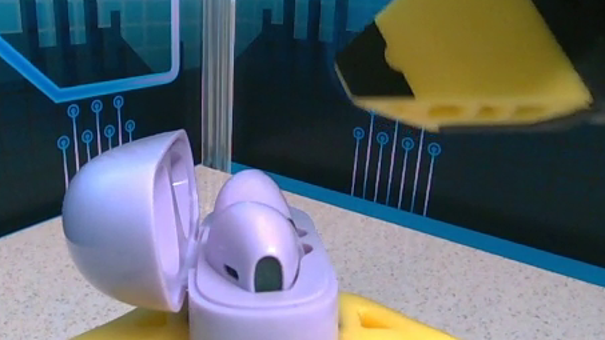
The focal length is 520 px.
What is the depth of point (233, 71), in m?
0.861
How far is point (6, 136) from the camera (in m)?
0.612
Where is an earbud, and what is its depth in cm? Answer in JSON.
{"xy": [253, 250], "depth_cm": 6.4}
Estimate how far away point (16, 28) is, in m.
0.597
